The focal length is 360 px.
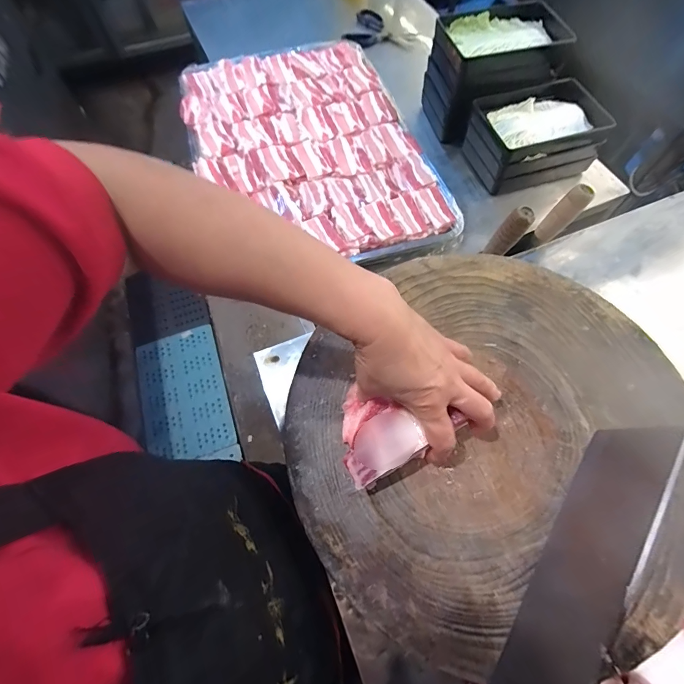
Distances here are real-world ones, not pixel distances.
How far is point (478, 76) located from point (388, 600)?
2.318ft

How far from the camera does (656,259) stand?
22.56 inches

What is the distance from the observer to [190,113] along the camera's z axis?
663 mm

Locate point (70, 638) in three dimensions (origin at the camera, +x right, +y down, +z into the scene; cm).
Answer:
(-10.2, 11.1, 13.5)

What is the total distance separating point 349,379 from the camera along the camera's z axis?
38.6 centimetres

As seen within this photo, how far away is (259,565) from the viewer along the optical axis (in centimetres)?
24.7

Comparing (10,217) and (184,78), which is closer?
(10,217)

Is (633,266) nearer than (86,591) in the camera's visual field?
No

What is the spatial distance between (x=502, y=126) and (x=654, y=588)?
60.5 centimetres

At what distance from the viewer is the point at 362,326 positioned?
0.257 m

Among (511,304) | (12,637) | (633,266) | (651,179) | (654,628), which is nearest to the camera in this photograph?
(12,637)

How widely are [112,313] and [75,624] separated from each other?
5.079ft

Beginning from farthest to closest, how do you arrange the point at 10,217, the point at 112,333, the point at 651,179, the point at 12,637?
1. the point at 112,333
2. the point at 651,179
3. the point at 10,217
4. the point at 12,637

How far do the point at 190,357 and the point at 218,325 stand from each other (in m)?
0.158

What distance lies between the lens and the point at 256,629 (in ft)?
0.651

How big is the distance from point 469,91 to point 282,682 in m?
0.748

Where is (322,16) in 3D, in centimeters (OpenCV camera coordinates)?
(-5.6, -94.2, 104.7)

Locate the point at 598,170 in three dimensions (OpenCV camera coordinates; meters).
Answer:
(0.446, -0.299, 0.629)

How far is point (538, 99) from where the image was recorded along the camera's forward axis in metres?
0.600

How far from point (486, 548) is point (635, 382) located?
23.2cm

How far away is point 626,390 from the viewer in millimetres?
371

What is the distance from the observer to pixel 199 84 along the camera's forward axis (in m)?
0.734

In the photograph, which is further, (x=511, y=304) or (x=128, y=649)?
(x=511, y=304)
